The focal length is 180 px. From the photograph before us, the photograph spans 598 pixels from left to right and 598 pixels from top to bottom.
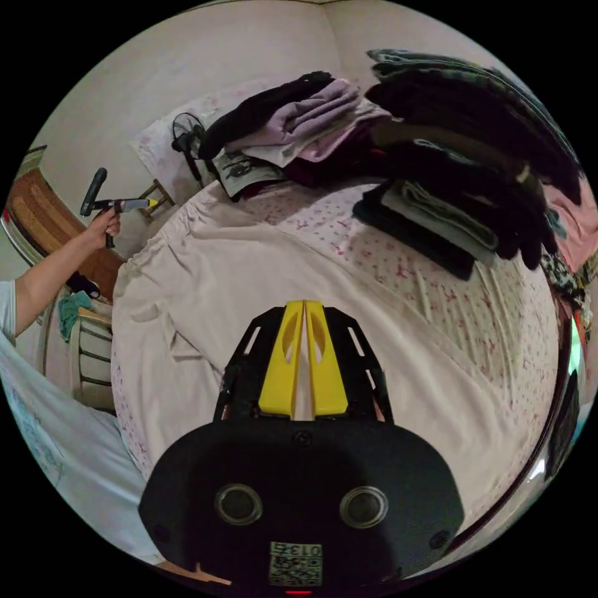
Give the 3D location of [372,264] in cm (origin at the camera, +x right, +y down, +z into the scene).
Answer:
(10.8, -5.2, 24.5)

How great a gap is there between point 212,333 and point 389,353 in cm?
24.2

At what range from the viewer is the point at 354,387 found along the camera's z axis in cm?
6.4

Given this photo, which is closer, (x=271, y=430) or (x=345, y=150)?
(x=271, y=430)

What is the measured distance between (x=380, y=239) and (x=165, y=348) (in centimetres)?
40.9

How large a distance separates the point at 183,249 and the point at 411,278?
45.5 centimetres

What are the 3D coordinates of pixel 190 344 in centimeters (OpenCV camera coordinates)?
(-16.5, 6.8, 23.3)

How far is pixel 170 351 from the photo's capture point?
23.6 cm

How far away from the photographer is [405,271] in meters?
0.229

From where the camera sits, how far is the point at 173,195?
4.064 ft

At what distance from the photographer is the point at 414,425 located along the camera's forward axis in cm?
14.1

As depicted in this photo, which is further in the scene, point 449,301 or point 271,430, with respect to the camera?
point 449,301

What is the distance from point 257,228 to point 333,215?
0.149 metres

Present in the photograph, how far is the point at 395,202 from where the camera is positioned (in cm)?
21.5

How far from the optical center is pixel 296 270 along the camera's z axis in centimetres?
26.5

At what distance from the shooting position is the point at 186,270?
0.315m

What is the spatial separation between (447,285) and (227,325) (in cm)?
33.2

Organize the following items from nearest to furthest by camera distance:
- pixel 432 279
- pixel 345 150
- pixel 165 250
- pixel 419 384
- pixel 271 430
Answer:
pixel 271 430 < pixel 419 384 < pixel 432 279 < pixel 345 150 < pixel 165 250

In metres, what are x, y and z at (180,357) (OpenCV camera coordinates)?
(-0.187, 0.091, 0.231)

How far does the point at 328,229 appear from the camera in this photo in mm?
293

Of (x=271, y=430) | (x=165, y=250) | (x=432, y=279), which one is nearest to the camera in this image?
(x=271, y=430)

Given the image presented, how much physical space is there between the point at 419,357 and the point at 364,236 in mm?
202

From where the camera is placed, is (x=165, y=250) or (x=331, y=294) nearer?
(x=331, y=294)
